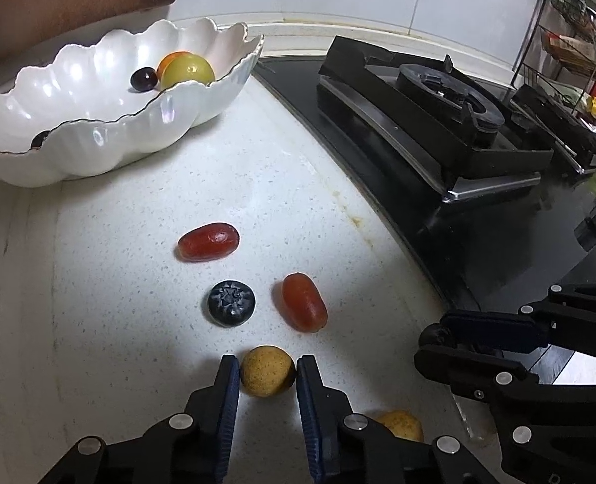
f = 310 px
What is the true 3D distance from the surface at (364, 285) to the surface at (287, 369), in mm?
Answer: 69 mm
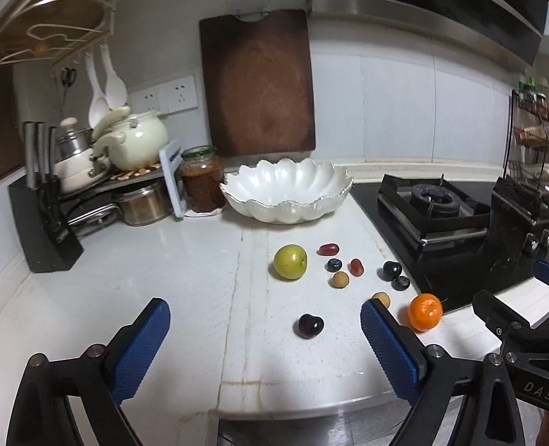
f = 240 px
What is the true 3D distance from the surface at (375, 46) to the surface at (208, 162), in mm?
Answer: 546 mm
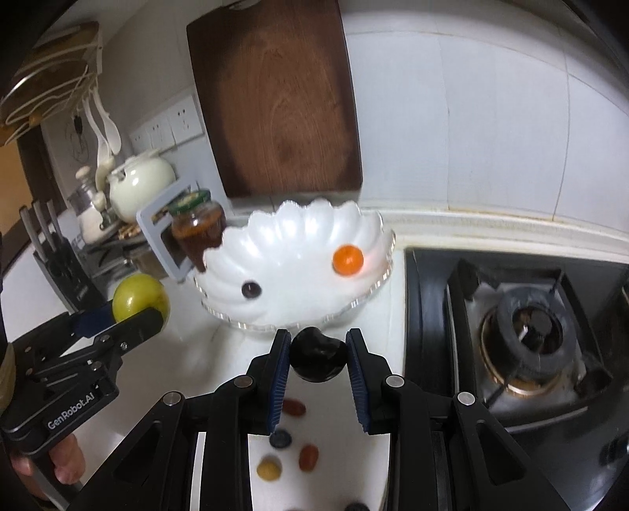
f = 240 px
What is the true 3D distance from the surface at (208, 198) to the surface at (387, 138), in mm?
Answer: 309 mm
